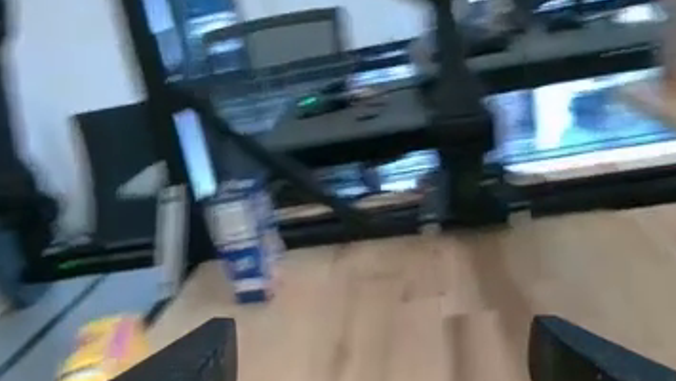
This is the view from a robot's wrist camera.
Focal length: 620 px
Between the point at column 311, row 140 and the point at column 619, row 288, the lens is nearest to the point at column 619, row 288.
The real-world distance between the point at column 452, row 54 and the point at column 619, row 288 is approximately 319 mm.
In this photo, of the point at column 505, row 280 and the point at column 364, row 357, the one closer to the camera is the point at column 364, row 357.
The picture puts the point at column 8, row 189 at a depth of 814 mm.
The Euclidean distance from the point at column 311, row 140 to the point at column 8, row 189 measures 534 mm.
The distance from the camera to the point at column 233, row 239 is 648 mm.
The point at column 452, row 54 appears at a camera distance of 719 mm.
